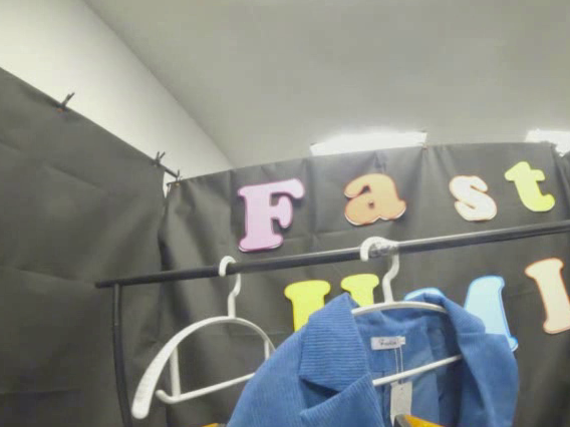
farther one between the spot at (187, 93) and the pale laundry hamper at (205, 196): pale laundry hamper not visible
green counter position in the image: no green counter visible
